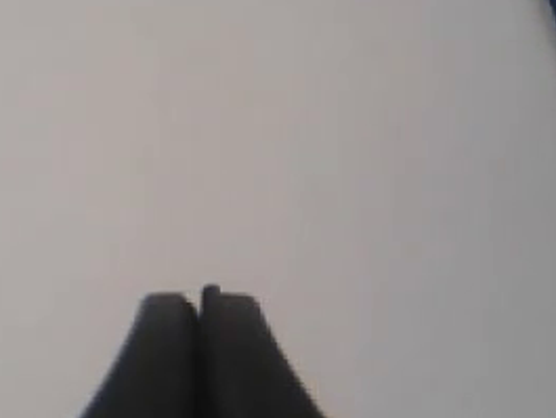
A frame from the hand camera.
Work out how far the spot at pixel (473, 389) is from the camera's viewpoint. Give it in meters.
0.345 m

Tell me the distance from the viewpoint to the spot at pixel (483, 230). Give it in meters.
0.358 m

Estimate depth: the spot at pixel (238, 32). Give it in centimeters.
35.8 cm

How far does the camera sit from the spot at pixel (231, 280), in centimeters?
33.8 cm

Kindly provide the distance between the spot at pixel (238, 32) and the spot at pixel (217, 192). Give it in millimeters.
58 mm

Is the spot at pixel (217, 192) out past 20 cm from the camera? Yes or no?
yes

